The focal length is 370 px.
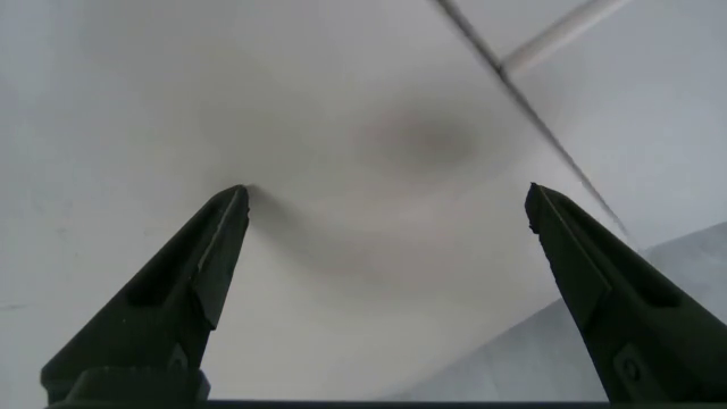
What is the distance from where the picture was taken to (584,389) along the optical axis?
0.548m

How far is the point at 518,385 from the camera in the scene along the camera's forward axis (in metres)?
0.614

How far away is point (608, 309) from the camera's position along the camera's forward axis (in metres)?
0.094

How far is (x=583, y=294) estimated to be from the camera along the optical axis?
4.02 inches
